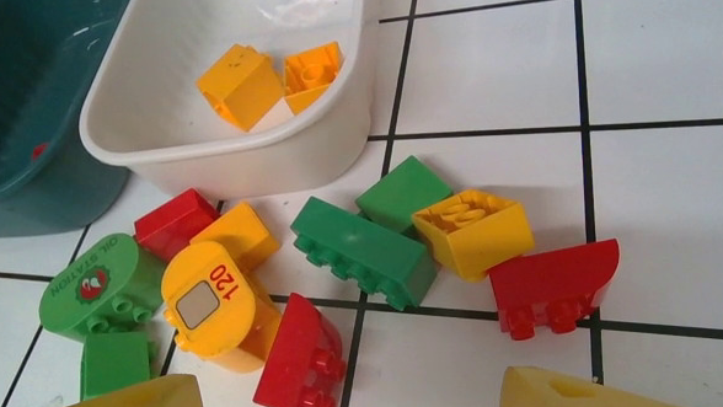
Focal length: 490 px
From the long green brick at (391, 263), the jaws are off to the left as seen in the photo.
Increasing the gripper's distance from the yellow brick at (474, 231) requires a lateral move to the left.
